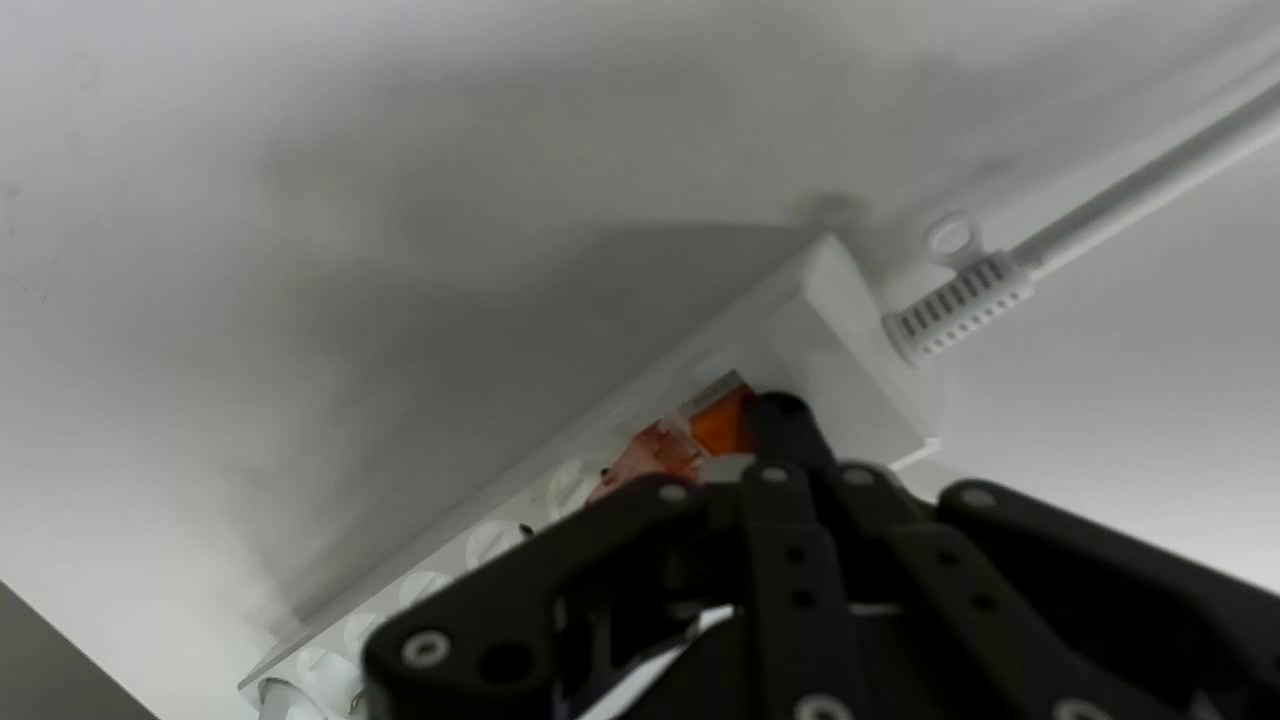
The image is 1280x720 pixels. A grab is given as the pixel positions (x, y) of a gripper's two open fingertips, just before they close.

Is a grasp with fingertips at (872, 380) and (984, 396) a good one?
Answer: Yes

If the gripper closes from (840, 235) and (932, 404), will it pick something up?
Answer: No

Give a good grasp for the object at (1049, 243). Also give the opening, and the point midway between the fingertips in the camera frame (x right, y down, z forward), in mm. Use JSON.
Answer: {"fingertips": [[916, 200], [1001, 383]], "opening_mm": 52, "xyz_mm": [78, -17, 181]}

